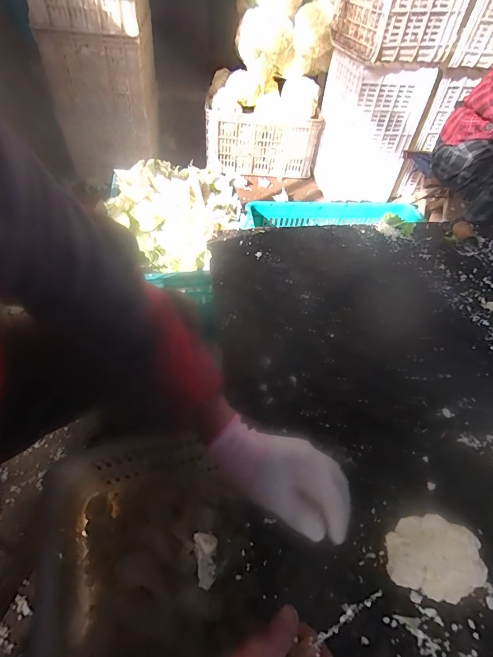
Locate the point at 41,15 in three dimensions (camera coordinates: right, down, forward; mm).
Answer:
(-670, -1023, 1137)

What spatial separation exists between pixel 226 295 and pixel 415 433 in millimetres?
372

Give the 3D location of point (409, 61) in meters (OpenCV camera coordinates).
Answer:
(0.583, -0.956, 1.247)

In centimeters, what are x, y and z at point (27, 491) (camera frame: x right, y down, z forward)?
(-46.9, 34.9, 74.4)

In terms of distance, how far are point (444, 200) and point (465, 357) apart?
4.036ft

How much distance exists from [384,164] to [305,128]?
396 mm

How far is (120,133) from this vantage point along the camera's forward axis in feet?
4.58

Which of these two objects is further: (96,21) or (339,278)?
(96,21)

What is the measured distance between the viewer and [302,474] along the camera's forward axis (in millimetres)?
315

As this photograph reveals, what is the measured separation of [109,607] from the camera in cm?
49.4

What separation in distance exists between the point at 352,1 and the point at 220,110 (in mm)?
609

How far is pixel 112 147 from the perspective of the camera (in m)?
1.41

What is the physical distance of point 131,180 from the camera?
939 millimetres

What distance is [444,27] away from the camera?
117.8 centimetres

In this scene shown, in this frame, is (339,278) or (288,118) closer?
(339,278)

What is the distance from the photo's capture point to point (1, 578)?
0.65 metres

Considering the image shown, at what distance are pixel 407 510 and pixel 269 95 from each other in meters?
1.76

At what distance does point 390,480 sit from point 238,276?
0.42 meters

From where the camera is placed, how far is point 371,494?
1.382ft

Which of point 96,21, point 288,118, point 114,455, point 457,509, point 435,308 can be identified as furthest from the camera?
point 288,118

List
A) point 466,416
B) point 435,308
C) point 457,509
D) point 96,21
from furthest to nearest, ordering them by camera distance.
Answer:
point 96,21 > point 435,308 > point 466,416 > point 457,509

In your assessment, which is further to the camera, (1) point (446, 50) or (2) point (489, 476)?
(1) point (446, 50)

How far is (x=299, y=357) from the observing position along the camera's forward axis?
21.50 inches
